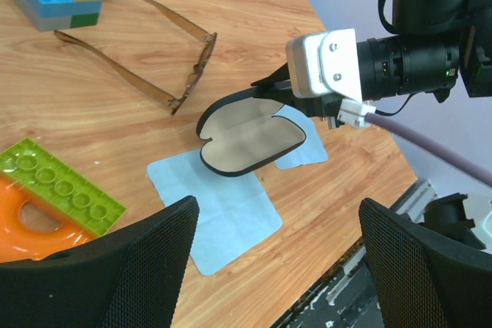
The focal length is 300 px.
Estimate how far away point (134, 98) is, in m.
0.35
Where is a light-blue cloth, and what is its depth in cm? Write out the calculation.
Position in the image: (239, 219)
Opposite edges: (190, 151), (244, 252)
Size in the image = sqrt((244 - 190)^2 + (252 - 151)^2) = 115 px
Actual size ≈ 13.7 cm
Distance = focal length * actual size / size in the image = 300 * 13.7 / 115 = 35.7 cm
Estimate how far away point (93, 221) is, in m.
0.24
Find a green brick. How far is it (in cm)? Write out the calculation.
Position in the image: (43, 176)
Opposite edges: (46, 202), (69, 168)
Size in the image = sqrt((69 - 46)^2 + (202 - 168)^2) = 41 px
Actual size ≈ 3.2 cm
Distance = focal length * actual size / size in the image = 300 * 3.2 / 41 = 23.4 cm
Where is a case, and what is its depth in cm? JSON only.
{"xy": [250, 136], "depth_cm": 37.8}
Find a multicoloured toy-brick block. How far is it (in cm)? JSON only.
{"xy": [55, 14], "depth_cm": 30.7}
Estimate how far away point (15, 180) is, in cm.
22.0
